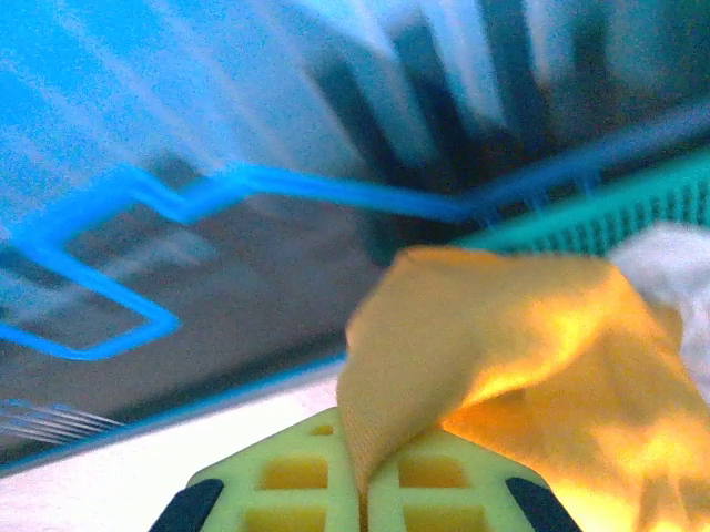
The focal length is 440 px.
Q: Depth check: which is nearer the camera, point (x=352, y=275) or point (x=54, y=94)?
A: point (x=54, y=94)
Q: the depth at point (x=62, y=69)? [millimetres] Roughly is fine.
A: roughly 199mm
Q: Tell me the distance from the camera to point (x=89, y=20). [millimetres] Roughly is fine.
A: roughly 184mm
